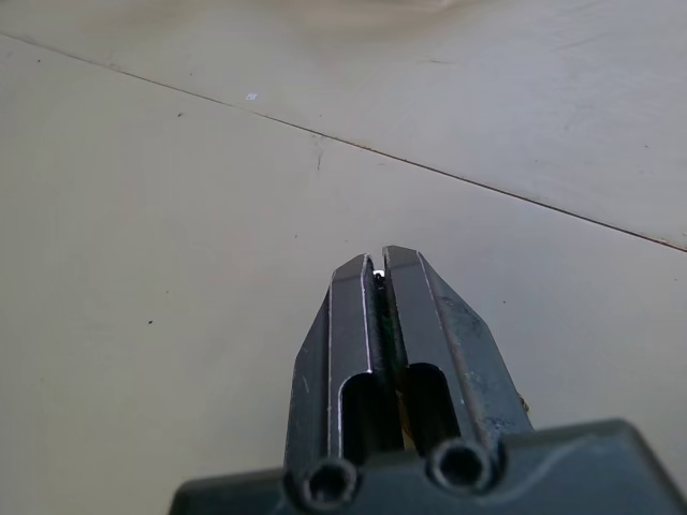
> Depth of the spot at pixel (509,135) from the viewer?
(1) 15 centimeters (2) 31 centimeters
1
> Can you tell if the spot at pixel (519,115) is more than 22 centimeters away from the camera?
(1) Yes (2) No
2
> Need depth of the spot at pixel (87,59) from the camera.
(1) 43 centimeters (2) 26 centimeters
2
> Compared with the spot at pixel (476,225), is the spot at pixel (428,365) farther from the camera?
(1) No (2) Yes
1
> Distance of the spot at pixel (351,275) from camera < 14 centimeters?
(1) No (2) Yes
2
> Guess how far the spot at pixel (105,79) is from the lens.
(1) 46 centimeters (2) 24 centimeters
2
> The spot at pixel (509,135) to the spot at pixel (519,115), how far? Round it.
1 centimeter
